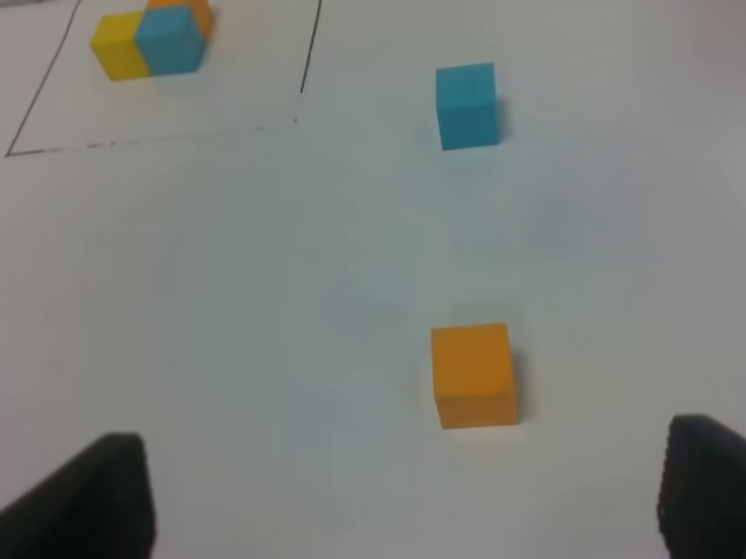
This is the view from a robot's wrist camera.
Operator: Length of the blue cube at pixel (466, 105) in cm? Tell me briefly.
Robot: It comes to about 5.6cm.
Operator: From where this photo was taken, how far away is the orange cube at pixel (474, 373) in cm? Tell me briefly.
Robot: It's roughly 35.4cm from the lens.
Operator: If I'm looking through this camera, how far away is the template in cm? Tell me briefly.
Robot: I'd estimate 59.5cm.
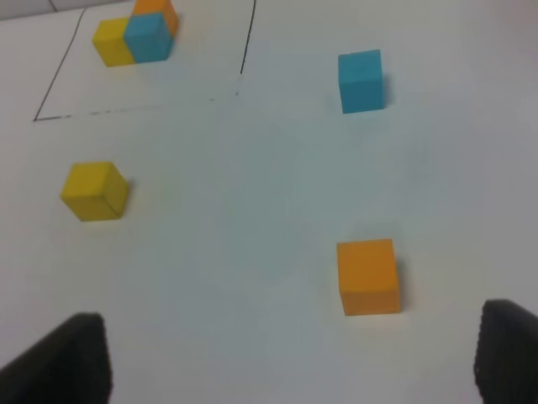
Operator: From where this photo was taken, how far away is the orange cube in cm? Tell me briefly.
Robot: It's roughly 35.3cm from the lens.
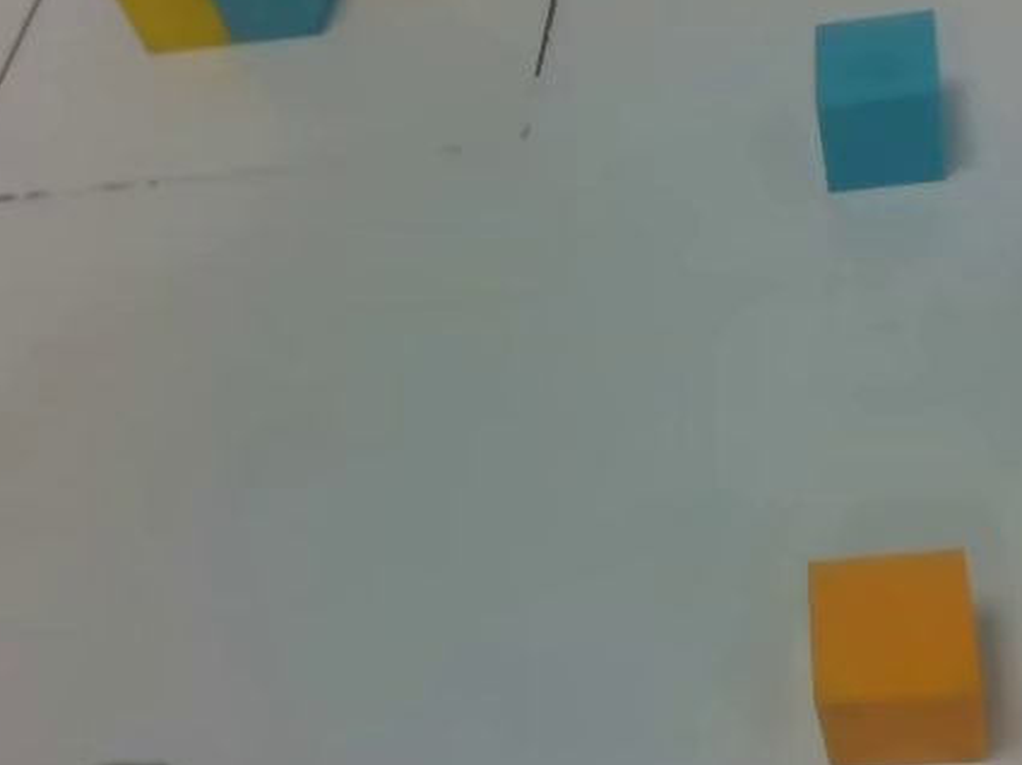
Operator: From where this photo was taken, how far away is the blue cube at pixel (876, 102) in cm? Tell me briefly.
Robot: It's roughly 47.0cm from the lens.
